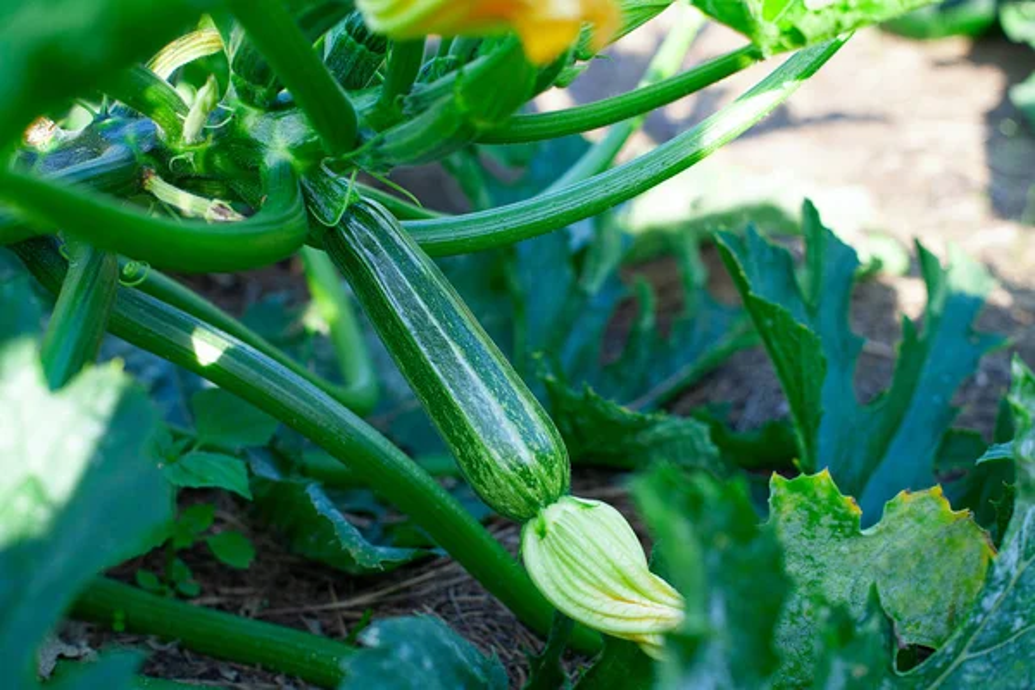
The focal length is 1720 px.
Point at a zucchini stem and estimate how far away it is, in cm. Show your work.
Position in the image: (318, 430)
Edge pixels: (38, 238), (597, 637)
Size in pixels = sqrt((597 - 38)^2 + (637 - 238)^2) = 687 px
Actual size: about 30.9 cm
Distance = focal length * actual size / size in pixels = 1720 * 30.9 / 687 = 77.4 cm
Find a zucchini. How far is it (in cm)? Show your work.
Position in the image: (452, 366)
Edge pixels: (349, 207), (549, 504)
Size in pixels = sqrt((549 - 349)^2 + (504 - 207)^2) = 358 px
Actual size: about 15.4 cm
Distance = focal length * actual size / size in pixels = 1720 * 15.4 / 358 = 74.0 cm
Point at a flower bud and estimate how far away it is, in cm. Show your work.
Position in the image: (599, 573)
Edge pixels: (537, 516), (664, 632)
Size in pixels = sqrt((664 - 537)^2 + (632 - 516)^2) = 172 px
Actual size: about 7.0 cm
Distance = focal length * actual size / size in pixels = 1720 * 7.0 / 172 = 70.0 cm
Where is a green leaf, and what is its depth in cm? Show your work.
Position in the image: (834, 356)
Edge pixels: (754, 232), (934, 480)
Size in pixels = sqrt((934 - 754)^2 + (480 - 232)^2) = 306 px
Actual size: about 17.2 cm
Distance = focal length * actual size / size in pixels = 1720 * 17.2 / 306 = 96.7 cm
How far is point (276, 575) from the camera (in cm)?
94.3
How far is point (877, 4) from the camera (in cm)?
69.4
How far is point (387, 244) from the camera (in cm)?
73.8
